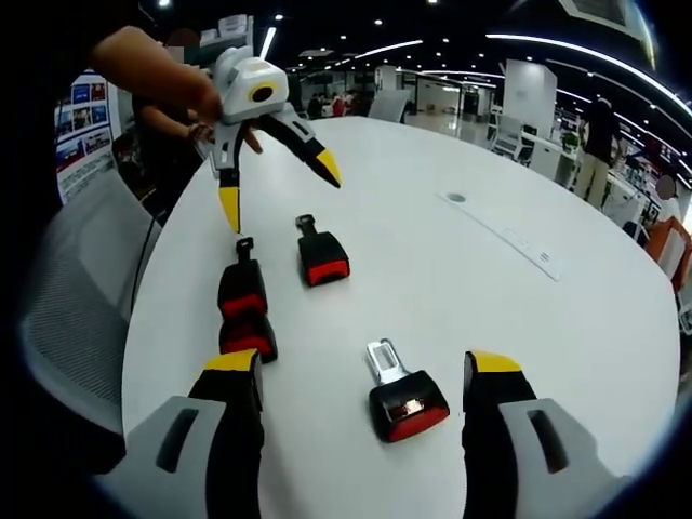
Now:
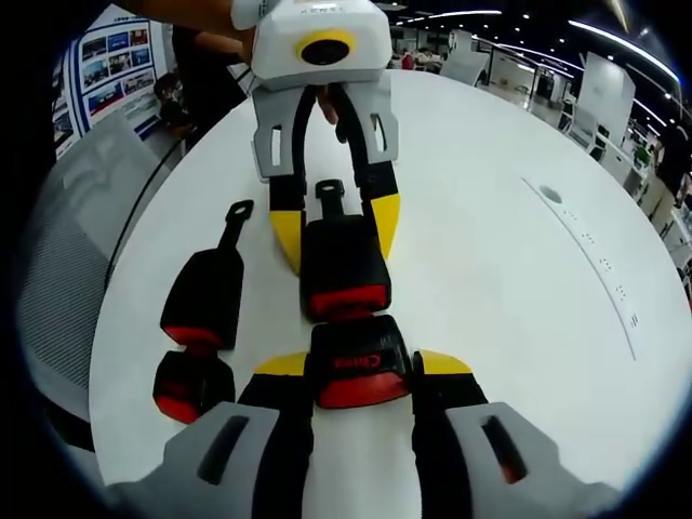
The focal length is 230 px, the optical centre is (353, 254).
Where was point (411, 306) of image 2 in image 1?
[365, 271]
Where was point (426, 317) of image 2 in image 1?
[374, 274]
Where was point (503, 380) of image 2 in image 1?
[431, 295]
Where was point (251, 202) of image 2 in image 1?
[250, 238]
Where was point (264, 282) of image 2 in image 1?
[276, 277]
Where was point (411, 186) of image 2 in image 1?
[352, 213]
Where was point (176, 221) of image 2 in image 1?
[189, 258]
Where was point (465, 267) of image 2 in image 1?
[392, 248]
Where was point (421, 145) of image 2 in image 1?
[355, 185]
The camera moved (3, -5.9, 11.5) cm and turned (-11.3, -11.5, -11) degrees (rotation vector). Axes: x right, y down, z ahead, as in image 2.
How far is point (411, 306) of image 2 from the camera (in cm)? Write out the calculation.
Same point in image 1: (365, 271)
Lens distortion: small
Corrected for the turn = (365, 271) rotated by (11.3, 11.5, 11) degrees = (413, 232)
Parallax in y = 232 − 306 = -74 px
Pixels from centre = 232 − 254 = -22 px
Depth = (focal length × move down − pixels from centre × move ahead) / parallax = (230 × (-5.9) − (-22) × 11.5) / (-74) = (-1357 − (-253)) / (-74) = -1104 / (-74) = 14.9 cm
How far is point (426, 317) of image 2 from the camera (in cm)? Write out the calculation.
Same point in image 1: (374, 274)
Lens distortion: small
Corrected for the turn = (374, 274) rotated by (11.3, 11.5, 11) degrees = (422, 237)
Parallax in y = 237 − 317 = -80 px
Pixels from centre = 237 − 254 = -17 px
Depth = (focal length × move down − pixels from centre × move ahead) / parallax = (230 × (-5.9) − (-17) × 11.5) / (-80) = (-1357 − (-195.5)) / (-80) = -1161.5 / (-80) = 14.5 cm
